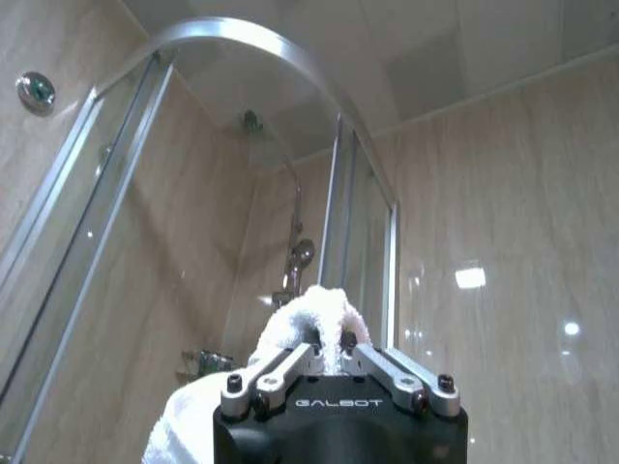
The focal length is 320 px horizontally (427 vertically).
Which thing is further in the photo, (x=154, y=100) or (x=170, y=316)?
(x=170, y=316)

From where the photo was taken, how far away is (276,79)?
123.0 centimetres

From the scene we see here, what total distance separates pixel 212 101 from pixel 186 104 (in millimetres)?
111

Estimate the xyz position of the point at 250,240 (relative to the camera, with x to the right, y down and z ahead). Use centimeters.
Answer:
(-30.4, 0.7, 153.4)

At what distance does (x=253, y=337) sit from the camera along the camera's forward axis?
133.8 centimetres

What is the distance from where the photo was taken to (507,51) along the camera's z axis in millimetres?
1015

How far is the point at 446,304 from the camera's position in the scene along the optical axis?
983mm

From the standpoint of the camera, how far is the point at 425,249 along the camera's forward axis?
1074 mm

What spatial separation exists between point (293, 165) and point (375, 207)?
56.4cm

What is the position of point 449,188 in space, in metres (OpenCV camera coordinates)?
(0.483, -0.133, 1.093)

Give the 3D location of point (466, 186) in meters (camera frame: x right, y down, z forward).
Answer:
(0.529, -0.134, 1.060)

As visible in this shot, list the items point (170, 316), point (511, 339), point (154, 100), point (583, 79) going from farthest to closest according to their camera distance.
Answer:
1. point (170, 316)
2. point (583, 79)
3. point (511, 339)
4. point (154, 100)

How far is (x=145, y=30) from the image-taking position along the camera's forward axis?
1.301 metres

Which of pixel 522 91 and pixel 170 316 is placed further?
pixel 170 316

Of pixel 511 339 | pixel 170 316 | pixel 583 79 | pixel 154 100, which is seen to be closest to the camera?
pixel 154 100

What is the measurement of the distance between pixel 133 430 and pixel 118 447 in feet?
0.186

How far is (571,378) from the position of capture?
2.523 ft

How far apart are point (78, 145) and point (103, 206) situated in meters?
0.407

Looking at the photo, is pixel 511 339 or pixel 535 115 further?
pixel 535 115

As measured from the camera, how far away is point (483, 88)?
111.2 cm

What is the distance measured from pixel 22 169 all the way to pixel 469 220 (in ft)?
4.729

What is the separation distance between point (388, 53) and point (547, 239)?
2.197ft

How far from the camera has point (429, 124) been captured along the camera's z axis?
121.8cm
